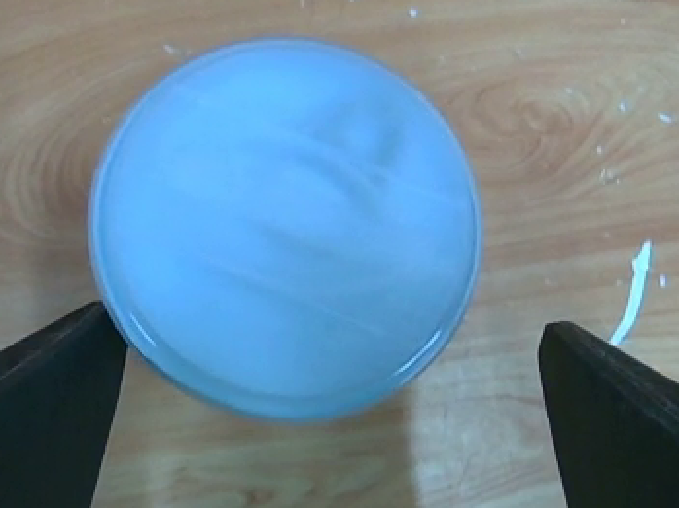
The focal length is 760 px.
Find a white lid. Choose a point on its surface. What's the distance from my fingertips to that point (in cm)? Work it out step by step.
Where the fingertips would meet: at (333, 333), depth ≈ 14.9 cm
White lid: at (283, 222), depth ≈ 13.5 cm
Ahead = object depth − fingertip depth = 13.5 − 14.9 = -1.4 cm
Right of the fingertips ≈ -0.9 cm
Down from the fingertips ≈ -2.1 cm
Straight-line distance = √(ahead² + right² + down²) = √((-1.4)² + (-0.9)² + (-2.1)²) = 2.7 cm
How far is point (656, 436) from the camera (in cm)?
9.6
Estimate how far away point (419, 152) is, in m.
0.142
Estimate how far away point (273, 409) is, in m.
0.132
